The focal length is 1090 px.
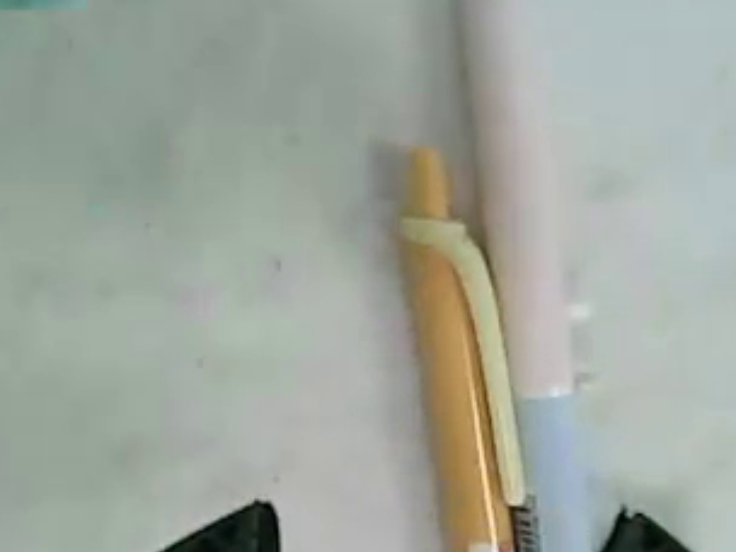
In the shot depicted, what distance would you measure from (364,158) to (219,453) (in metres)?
0.06

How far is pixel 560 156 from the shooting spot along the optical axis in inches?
7.54

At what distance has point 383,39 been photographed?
0.617 ft

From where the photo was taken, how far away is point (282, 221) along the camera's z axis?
7.22 inches

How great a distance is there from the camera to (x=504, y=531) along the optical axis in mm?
178

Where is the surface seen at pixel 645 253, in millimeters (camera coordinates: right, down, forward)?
(48, -4, 193)

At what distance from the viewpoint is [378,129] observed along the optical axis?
0.613ft

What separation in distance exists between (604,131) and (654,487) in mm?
63

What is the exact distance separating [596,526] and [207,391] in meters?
0.07

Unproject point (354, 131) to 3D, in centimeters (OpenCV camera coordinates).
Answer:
(-0.2, -2.4, 18.6)

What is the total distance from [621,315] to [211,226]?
0.07 m

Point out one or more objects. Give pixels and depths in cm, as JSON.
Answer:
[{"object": "orange plastic pen", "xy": [478, 507], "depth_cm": 17.7}, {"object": "pale pink pen", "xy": [514, 190], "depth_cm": 18.8}]

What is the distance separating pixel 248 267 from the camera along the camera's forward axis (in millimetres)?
182

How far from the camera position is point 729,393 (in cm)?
19.4

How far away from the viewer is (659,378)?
0.19m
